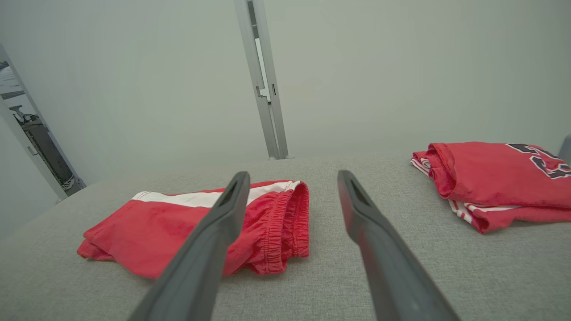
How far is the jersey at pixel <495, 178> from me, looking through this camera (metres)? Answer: Around 0.272 m.
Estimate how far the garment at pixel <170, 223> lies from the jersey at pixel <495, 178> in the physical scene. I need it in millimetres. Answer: Roughly 434 mm.
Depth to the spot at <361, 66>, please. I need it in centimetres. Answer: Close to 66.1 cm.
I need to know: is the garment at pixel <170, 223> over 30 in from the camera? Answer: No
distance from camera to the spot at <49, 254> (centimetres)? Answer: Approximately 33.5 cm.
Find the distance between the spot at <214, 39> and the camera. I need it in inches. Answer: 27.2 in from the camera.
